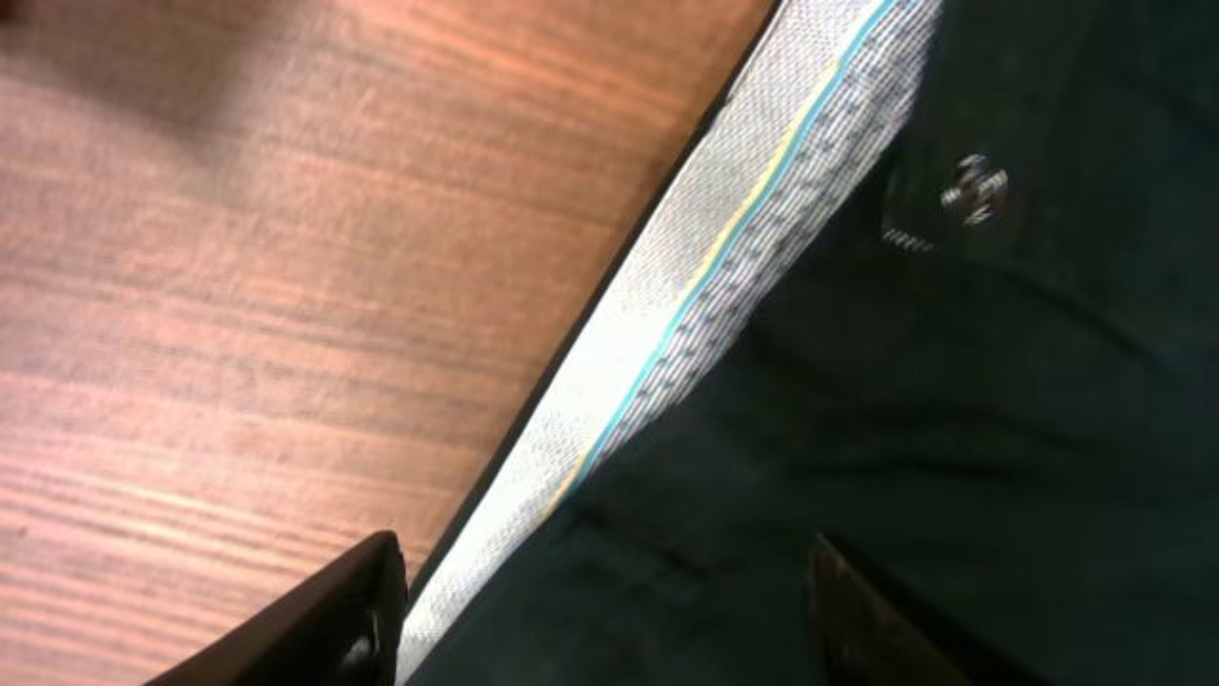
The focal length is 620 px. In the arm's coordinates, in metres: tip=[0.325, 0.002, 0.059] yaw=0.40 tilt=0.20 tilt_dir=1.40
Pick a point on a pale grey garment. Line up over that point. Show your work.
Pale grey garment: pixel (810, 117)
Where the gripper would land: (579, 403)
Offset right in the image ≈ 0.051 m
Offset up in the image ≈ 0.070 m
Image right, in the arm's axes = (cos(yaw), sin(yaw)) = (cos(0.40), sin(0.40)) = (0.921, 0.389)
Image up, in the arm's axes = (-sin(yaw), cos(yaw)) = (-0.389, 0.921)
Move = offset right * image right + offset up * image up = 0.051 * (0.921, 0.389) + 0.070 * (-0.389, 0.921) = (0.020, 0.084) m
New position = tip + move = (0.325, 0.002) + (0.020, 0.084) = (0.345, 0.086) m
Length of the move = sqrt(0.020^2 + 0.084^2) = 0.086 m
Already lined up (within 0.02 m)? 0.086 >= 0.02, so no
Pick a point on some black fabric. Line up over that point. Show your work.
Black fabric: pixel (949, 410)
Where the gripper would land: (579, 403)
Offset right in the image ≈ 0.104 m
Offset up in the image ≈ -0.007 m
Image right, in the arm's axes = (cos(yaw), sin(yaw)) = (cos(0.40), sin(0.40)) = (0.921, 0.389)
Image up, in the arm's axes = (-sin(yaw), cos(yaw)) = (-0.389, 0.921)
Move = offset right * image right + offset up * image up = 0.104 * (0.921, 0.389) + (-0.007) * (-0.389, 0.921) = (0.099, 0.034) m
New position = tip + move = (0.325, 0.002) + (0.099, 0.034) = (0.424, 0.036) m
Length of the move = sqrt(0.099^2 + 0.034^2) = 0.105 m
Already lined up (within 0.02 m)? 0.105 >= 0.02, so no
